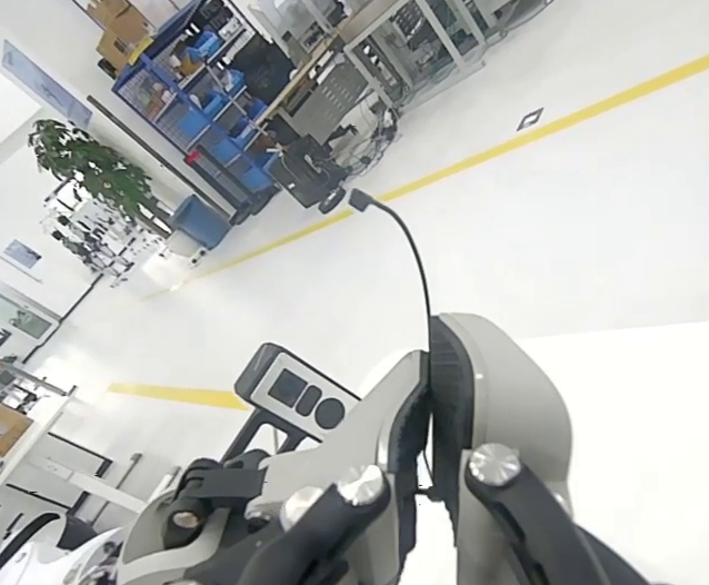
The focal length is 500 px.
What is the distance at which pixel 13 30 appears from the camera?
4.86 m

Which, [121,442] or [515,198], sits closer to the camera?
[515,198]

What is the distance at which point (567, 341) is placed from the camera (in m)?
0.44

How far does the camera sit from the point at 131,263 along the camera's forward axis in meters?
6.31

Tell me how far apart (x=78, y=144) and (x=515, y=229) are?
197.76 inches

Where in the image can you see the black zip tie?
[416, 263]

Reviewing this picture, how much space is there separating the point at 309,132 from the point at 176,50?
1.69 metres

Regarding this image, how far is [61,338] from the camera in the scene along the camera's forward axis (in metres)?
6.09

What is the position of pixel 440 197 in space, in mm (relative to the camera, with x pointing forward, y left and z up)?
(2651, -482, 483)

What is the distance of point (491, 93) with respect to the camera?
3034mm

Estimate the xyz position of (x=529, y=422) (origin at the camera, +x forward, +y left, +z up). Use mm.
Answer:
(91, -35, -26)

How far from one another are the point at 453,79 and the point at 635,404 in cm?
375.3

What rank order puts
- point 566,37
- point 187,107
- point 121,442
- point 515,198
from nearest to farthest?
point 515,198
point 566,37
point 121,442
point 187,107

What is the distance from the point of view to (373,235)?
2.98 metres

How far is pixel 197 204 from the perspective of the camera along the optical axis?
577.3 centimetres

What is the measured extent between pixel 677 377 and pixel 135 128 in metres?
5.71

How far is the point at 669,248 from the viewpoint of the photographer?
132.6cm

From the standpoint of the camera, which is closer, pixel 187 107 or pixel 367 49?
pixel 367 49
